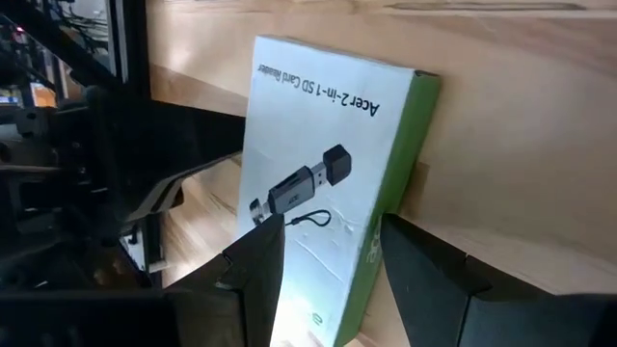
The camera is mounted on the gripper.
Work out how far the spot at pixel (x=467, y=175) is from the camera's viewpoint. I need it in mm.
79 mm
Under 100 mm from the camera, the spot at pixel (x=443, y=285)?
yes
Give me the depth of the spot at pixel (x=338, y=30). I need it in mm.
98 mm
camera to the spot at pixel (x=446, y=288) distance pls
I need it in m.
0.066 m
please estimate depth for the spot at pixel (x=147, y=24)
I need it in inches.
8.9 in
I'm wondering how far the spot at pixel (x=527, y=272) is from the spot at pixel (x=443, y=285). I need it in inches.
0.9 in
